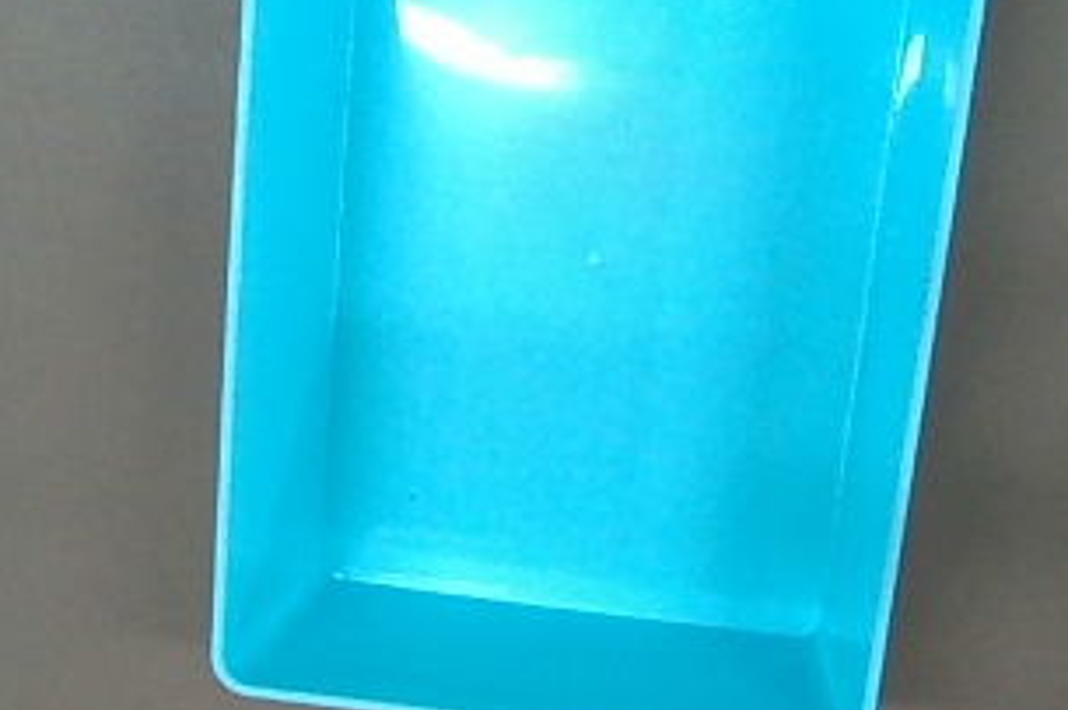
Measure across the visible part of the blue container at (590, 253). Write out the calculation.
Real size: about 24.3 cm
Edge pixels: (231, 240), (936, 304)
Size in the image = sqrt((936 - 231)^2 + (304 - 240)^2) = 708 px
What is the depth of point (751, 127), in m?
0.54
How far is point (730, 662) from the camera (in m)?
0.55
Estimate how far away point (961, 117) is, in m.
0.44
